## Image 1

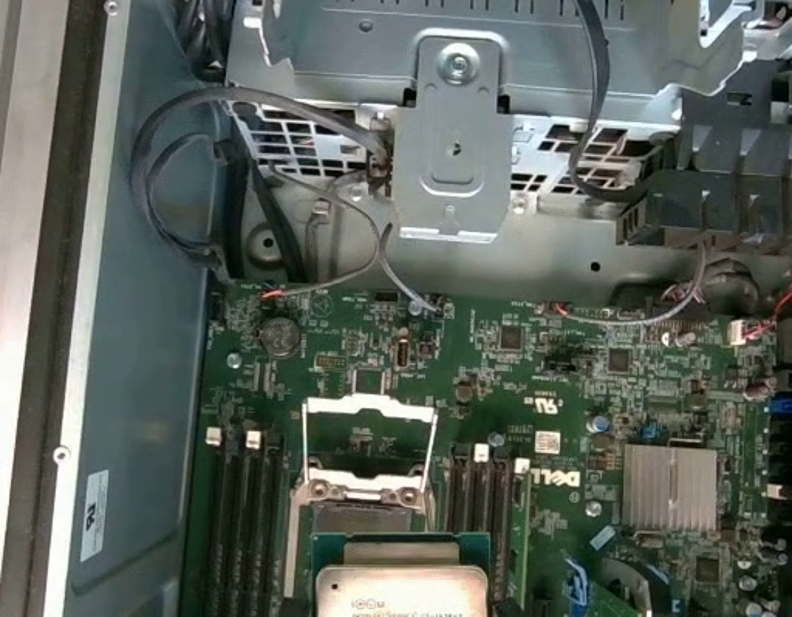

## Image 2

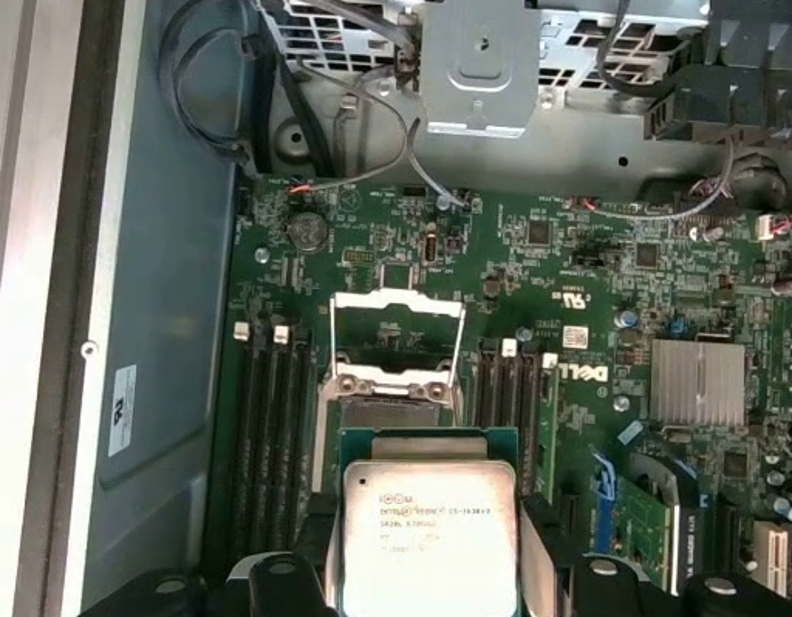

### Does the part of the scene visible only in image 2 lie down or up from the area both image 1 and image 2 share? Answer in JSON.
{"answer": "down"}

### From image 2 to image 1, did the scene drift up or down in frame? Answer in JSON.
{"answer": "down"}

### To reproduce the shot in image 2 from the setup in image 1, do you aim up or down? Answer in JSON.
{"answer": "down"}

